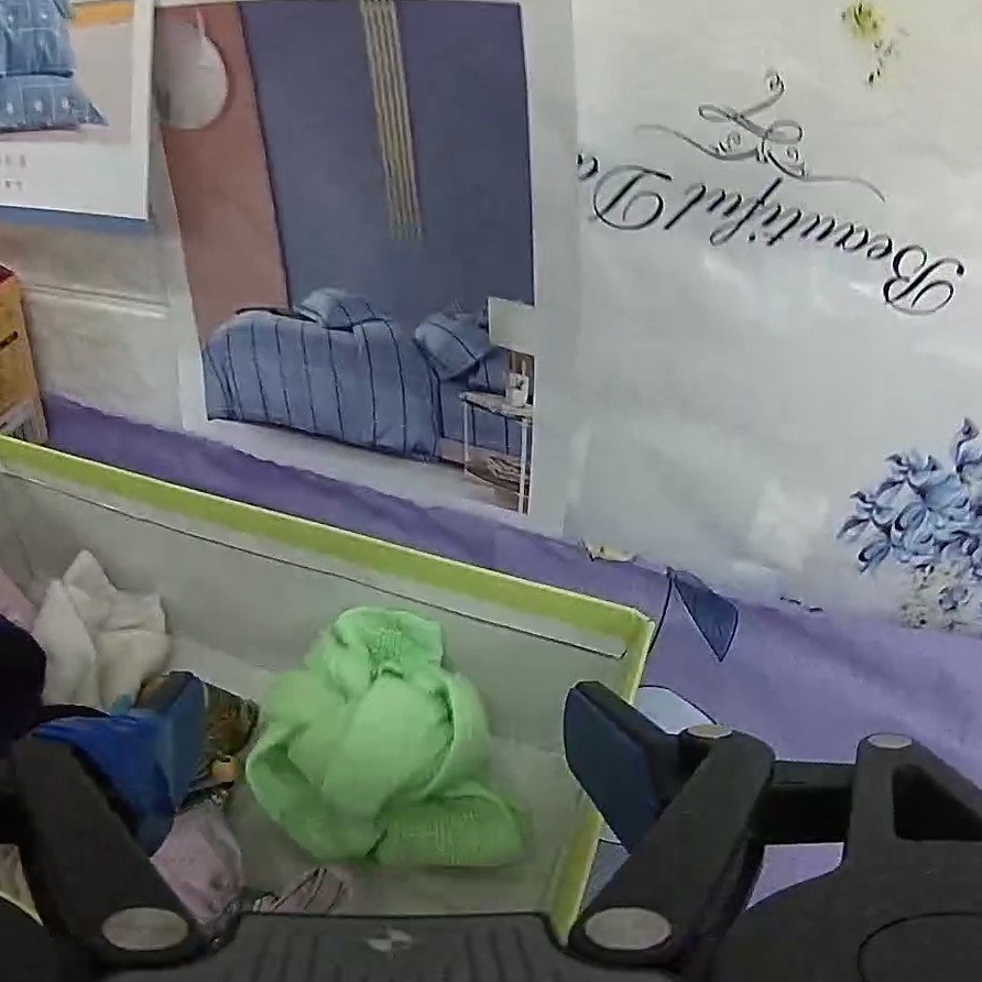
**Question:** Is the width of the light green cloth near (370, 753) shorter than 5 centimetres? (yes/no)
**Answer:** no

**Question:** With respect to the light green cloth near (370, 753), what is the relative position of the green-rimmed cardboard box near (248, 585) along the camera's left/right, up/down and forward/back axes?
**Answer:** left 4.7 centimetres / up 4.7 centimetres / forward 5.6 centimetres

